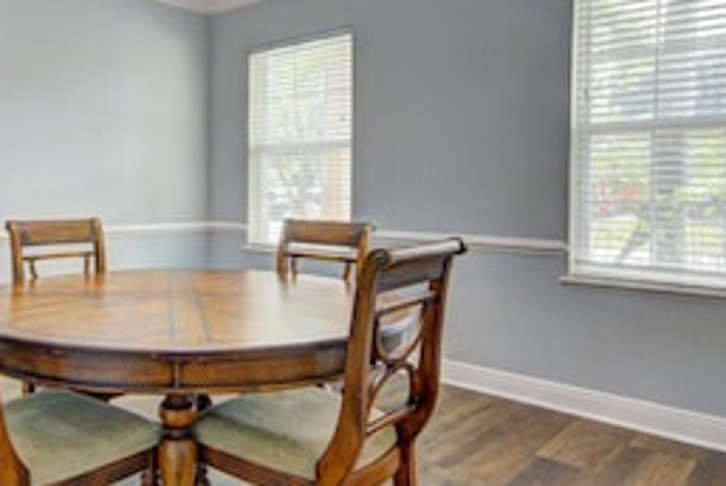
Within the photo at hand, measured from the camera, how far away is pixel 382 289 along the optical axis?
141 cm

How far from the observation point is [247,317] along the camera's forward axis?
5.57 ft

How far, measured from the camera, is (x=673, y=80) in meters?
3.04

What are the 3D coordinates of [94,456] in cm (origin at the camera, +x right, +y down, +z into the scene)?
(-65, 51, 147)

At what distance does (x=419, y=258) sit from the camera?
1.50m

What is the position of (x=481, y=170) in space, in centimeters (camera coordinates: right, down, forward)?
(52, -39, 348)

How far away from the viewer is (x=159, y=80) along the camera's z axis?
4.03 meters

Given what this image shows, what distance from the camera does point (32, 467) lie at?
1.34m

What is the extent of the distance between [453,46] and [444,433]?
1.89 m

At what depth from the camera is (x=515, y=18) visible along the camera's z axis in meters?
3.32

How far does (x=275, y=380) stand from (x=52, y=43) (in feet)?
9.25

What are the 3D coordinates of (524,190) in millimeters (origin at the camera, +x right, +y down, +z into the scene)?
(689, -278, 3390)

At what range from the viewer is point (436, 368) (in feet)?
5.59

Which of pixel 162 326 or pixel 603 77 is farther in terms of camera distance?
pixel 603 77

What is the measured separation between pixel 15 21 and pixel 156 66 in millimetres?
1061

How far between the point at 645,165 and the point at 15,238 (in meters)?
2.64

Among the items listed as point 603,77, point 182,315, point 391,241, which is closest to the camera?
point 182,315

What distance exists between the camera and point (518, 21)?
10.9 feet

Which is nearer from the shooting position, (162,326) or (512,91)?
(162,326)

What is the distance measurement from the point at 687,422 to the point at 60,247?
2688 millimetres

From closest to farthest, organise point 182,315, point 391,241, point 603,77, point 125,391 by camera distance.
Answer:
1. point 125,391
2. point 182,315
3. point 603,77
4. point 391,241

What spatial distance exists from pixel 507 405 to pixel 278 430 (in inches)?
77.7

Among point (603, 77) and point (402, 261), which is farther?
point (603, 77)
